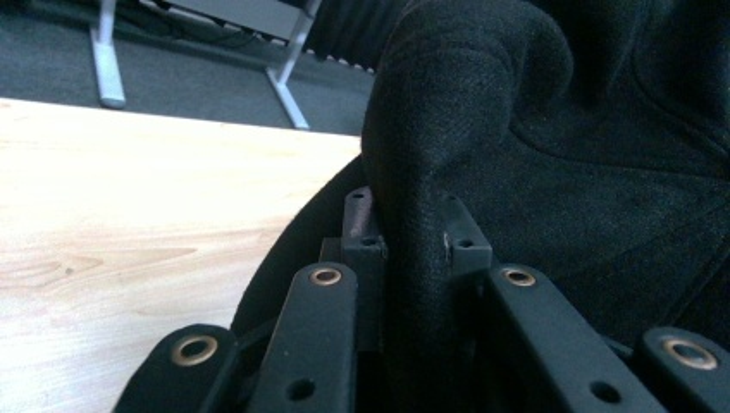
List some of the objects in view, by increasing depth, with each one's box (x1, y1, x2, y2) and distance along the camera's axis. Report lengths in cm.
- white metal table leg: [90, 0, 126, 108], 122.0 cm
- white metal table leg: [267, 0, 320, 129], 182.9 cm

